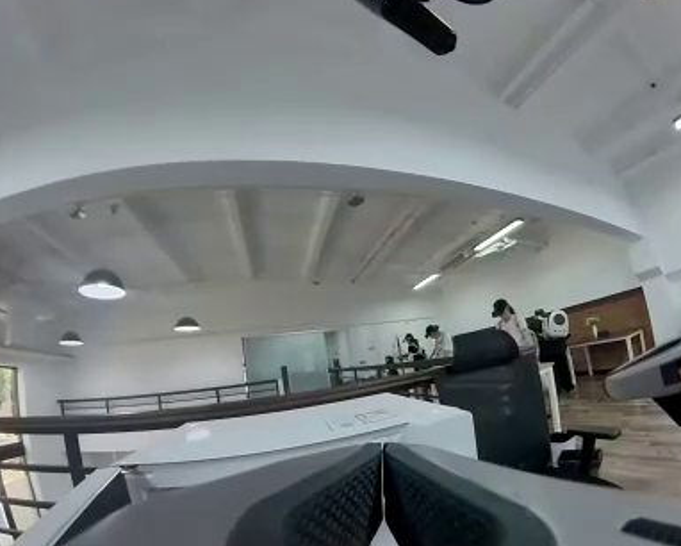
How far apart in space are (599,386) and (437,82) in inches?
168.22

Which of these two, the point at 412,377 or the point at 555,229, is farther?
the point at 555,229

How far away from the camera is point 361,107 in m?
1.750

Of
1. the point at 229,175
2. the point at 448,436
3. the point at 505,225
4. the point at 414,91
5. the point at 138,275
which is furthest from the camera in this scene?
the point at 138,275

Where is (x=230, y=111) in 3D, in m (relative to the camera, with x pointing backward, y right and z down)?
(-1.493, -0.652, -0.954)

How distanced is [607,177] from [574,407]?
318.7 cm

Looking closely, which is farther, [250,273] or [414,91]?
[250,273]

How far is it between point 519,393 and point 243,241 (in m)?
4.760

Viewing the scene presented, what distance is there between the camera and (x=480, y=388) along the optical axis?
3.325 feet

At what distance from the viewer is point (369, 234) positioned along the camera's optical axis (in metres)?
5.235

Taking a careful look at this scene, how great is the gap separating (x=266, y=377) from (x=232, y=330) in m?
1.223

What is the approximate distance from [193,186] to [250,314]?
4656 mm

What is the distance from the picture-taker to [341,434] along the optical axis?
0.290 m

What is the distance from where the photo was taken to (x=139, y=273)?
492.3 centimetres

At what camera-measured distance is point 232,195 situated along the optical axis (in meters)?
3.812

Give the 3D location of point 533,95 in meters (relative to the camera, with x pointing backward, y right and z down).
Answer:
(-2.357, 2.030, -2.081)

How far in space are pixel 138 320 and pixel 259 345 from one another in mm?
2667

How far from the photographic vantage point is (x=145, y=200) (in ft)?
11.346

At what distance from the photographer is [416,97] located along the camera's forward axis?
1.968 meters

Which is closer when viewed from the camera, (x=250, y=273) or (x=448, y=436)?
(x=448, y=436)

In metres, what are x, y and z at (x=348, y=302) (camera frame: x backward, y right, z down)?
(-6.168, 0.175, 0.667)

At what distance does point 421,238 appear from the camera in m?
5.176

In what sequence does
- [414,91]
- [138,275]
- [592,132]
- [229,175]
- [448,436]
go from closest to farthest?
[448,436], [229,175], [414,91], [592,132], [138,275]
